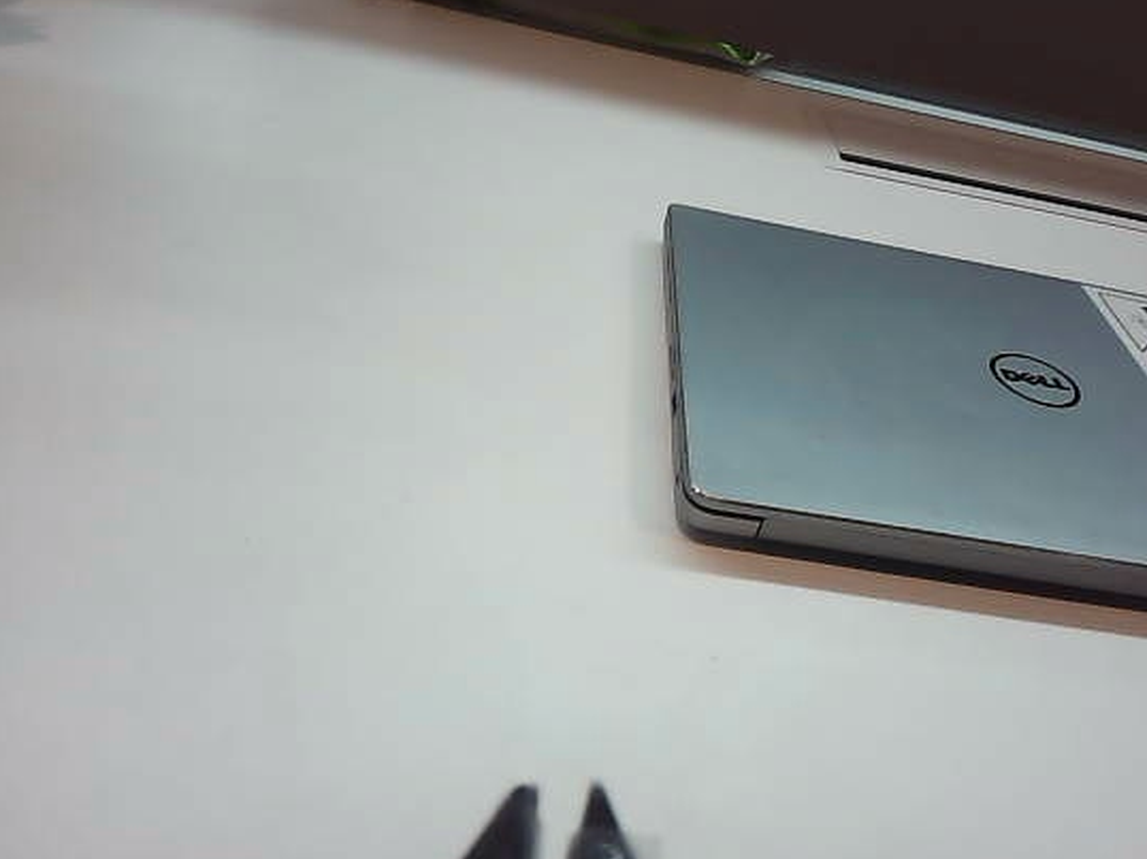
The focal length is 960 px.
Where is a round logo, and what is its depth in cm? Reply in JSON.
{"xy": [1028, 376], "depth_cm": 43.4}
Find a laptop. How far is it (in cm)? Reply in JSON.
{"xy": [890, 408], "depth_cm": 38.8}
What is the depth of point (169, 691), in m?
0.25
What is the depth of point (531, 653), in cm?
28.2
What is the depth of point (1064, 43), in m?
0.73
